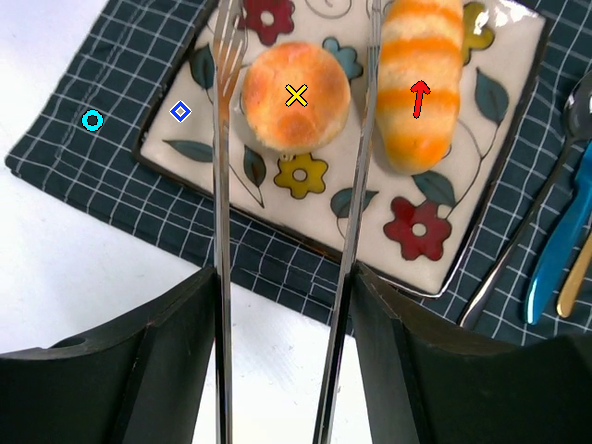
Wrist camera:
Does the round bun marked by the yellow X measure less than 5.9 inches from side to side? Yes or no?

Yes.

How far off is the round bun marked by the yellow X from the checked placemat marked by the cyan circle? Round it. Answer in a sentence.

In the real scene, the checked placemat marked by the cyan circle and the round bun marked by the yellow X are separated by 6 inches, point to point.

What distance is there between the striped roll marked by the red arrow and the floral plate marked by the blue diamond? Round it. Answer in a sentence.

The striped roll marked by the red arrow and the floral plate marked by the blue diamond are 6 inches apart.

